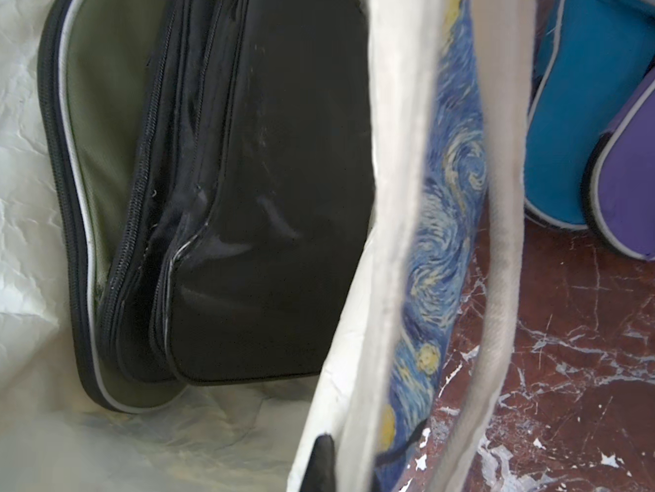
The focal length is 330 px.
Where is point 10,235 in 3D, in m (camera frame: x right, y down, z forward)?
(-0.148, -0.004, 0.160)

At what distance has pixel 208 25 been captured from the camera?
17.8 centimetres

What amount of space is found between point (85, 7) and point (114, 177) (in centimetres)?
7.1

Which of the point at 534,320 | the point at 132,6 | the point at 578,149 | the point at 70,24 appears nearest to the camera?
the point at 70,24

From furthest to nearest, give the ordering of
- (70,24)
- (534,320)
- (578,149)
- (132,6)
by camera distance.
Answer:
(534,320)
(578,149)
(132,6)
(70,24)

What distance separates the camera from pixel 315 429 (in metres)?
0.095

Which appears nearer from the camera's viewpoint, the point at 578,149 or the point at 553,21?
the point at 578,149

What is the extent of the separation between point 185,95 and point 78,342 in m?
0.128

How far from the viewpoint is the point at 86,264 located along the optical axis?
165 millimetres

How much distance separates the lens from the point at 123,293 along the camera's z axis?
174 millimetres

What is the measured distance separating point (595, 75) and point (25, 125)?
36.6 cm

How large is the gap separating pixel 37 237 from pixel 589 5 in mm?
399

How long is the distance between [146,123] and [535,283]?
0.302 meters

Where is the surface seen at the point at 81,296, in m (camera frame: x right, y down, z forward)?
(-0.120, 0.023, 0.165)

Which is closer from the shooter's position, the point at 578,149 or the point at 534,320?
the point at 578,149

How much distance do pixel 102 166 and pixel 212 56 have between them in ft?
0.251

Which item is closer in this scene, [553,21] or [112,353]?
[112,353]

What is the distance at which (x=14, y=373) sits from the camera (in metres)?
0.164

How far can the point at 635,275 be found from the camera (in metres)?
0.259

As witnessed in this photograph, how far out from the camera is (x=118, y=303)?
0.173 metres

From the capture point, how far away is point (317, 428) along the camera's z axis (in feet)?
0.310

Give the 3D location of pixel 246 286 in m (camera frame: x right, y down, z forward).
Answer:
(-0.045, 0.022, 0.188)

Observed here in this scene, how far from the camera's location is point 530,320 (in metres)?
0.273
